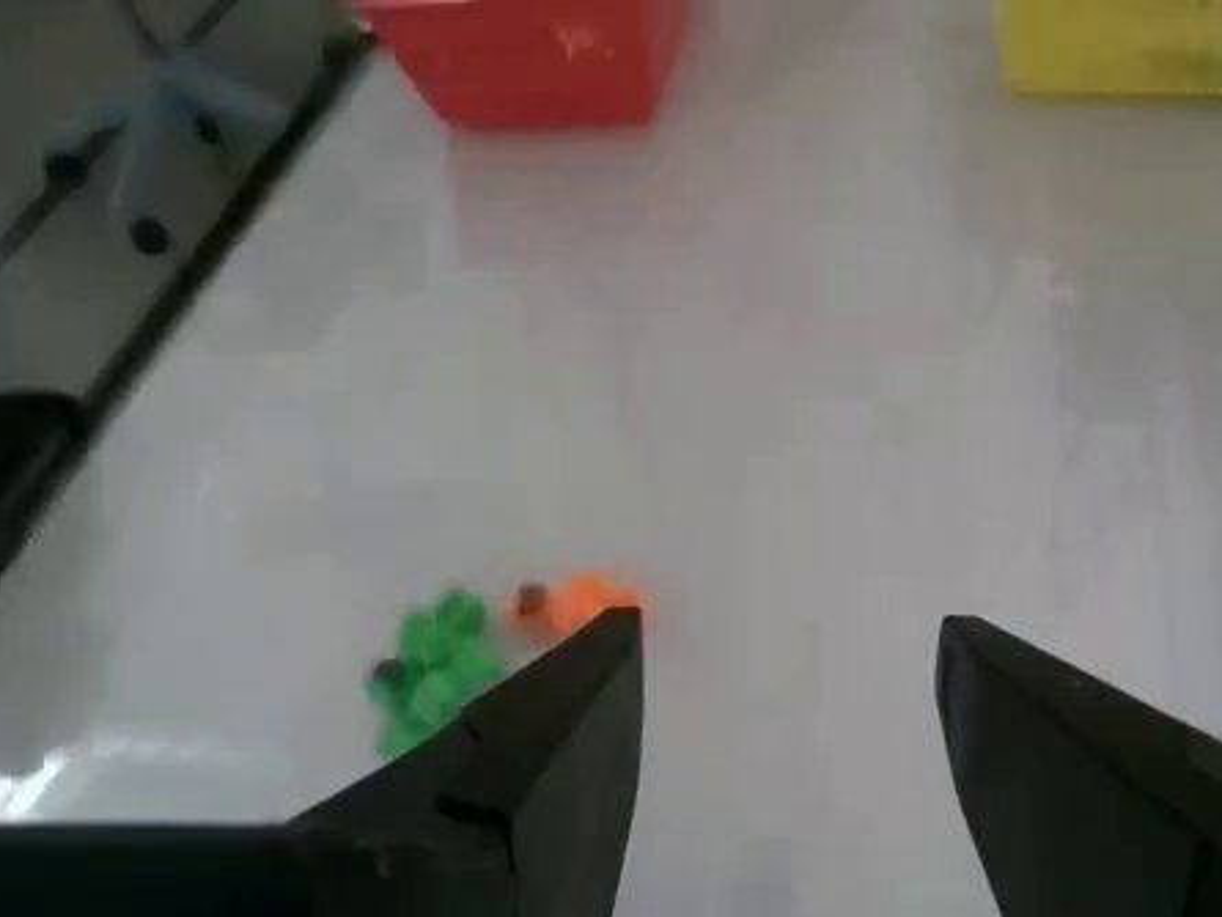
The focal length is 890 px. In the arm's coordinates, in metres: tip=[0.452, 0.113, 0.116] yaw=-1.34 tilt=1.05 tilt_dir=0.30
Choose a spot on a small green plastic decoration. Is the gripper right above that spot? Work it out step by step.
Small green plastic decoration: at (443, 668)
Going straight down, the gripper lands at: (819, 879)
Gap right in the image ≈ -0.089 m
Gap up in the image ≈ 0.053 m
Image right, in the arm's axes = (cos(yaw), sin(yaw)) = (cos(-1.34), sin(-1.34)) = (0.229, -0.973)
Image up, in the arm's axes = (-sin(yaw), cos(yaw)) = (0.973, 0.229)
Move = gap right * image right + gap up * image up = -0.089 * (0.229, -0.973) + 0.053 * (0.973, 0.229) = (0.031, 0.099) m
New position = tip + move = (0.452, 0.113) + (0.031, 0.099) = (0.483, 0.212) m
Distance to move = sqrt(0.031^2 + 0.099^2) = 0.104 m
Lined up (within 0.02 m)? 0.104 >= 0.02, so no
